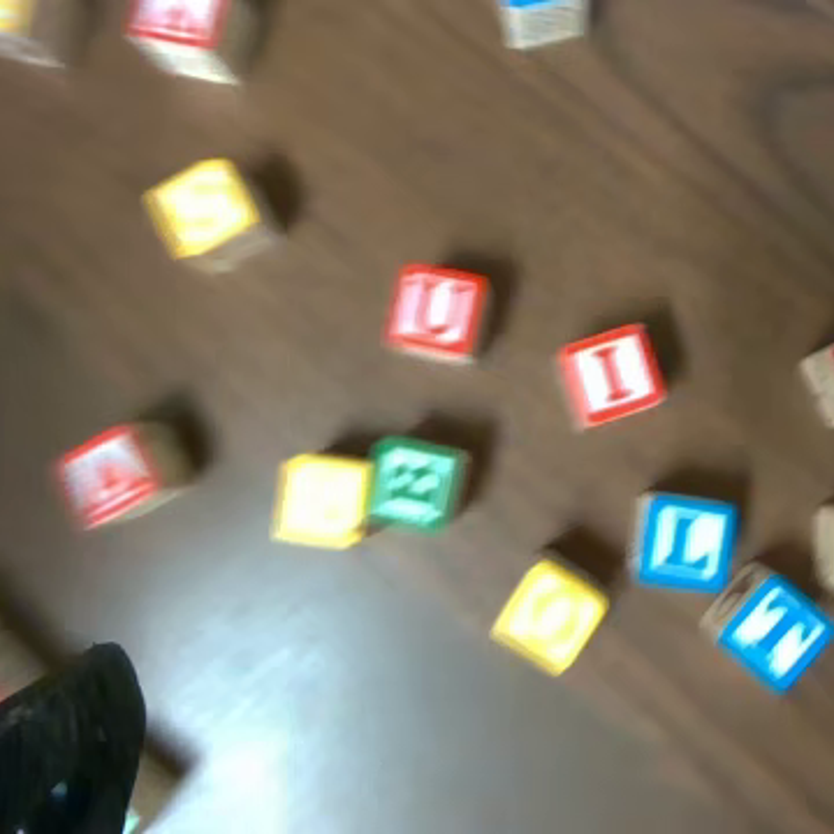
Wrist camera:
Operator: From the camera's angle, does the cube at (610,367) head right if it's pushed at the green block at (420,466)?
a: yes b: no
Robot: b
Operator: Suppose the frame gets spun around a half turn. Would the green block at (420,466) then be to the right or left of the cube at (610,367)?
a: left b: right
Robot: b
